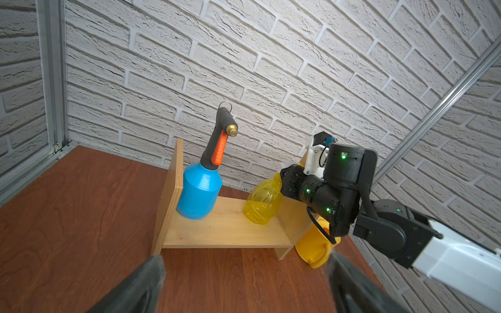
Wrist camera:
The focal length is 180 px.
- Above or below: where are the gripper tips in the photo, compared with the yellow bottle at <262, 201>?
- below
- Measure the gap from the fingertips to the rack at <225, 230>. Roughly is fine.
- 36 cm
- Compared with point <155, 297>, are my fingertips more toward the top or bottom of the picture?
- top
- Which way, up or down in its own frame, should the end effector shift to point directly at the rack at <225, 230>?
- down
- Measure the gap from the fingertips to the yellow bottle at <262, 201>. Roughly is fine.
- 36 cm
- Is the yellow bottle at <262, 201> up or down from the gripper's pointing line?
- down
